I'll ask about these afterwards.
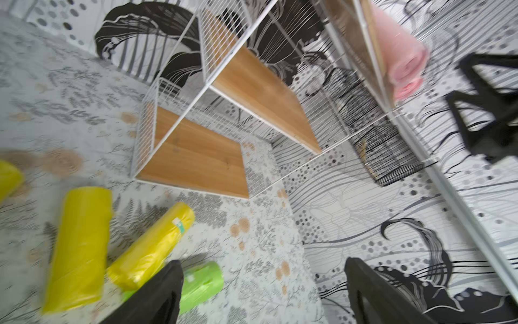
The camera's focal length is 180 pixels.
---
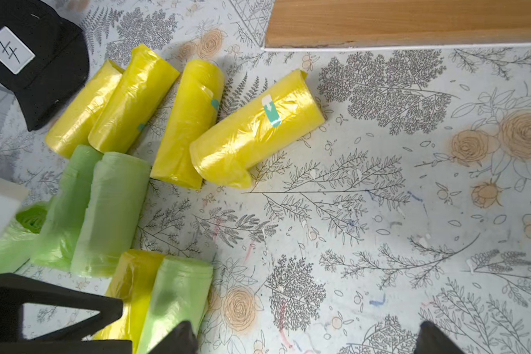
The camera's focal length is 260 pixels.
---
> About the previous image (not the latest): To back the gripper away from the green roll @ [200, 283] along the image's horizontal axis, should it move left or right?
right
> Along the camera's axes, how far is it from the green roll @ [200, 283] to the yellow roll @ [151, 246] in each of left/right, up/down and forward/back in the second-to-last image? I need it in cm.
left: 6.2 cm, then up: 6.8 cm, then back: 2.6 cm
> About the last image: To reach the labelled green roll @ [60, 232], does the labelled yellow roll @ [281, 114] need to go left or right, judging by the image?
left
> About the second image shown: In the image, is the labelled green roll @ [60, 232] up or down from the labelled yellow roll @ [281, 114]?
down
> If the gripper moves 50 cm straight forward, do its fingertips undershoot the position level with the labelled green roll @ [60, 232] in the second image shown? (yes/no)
no
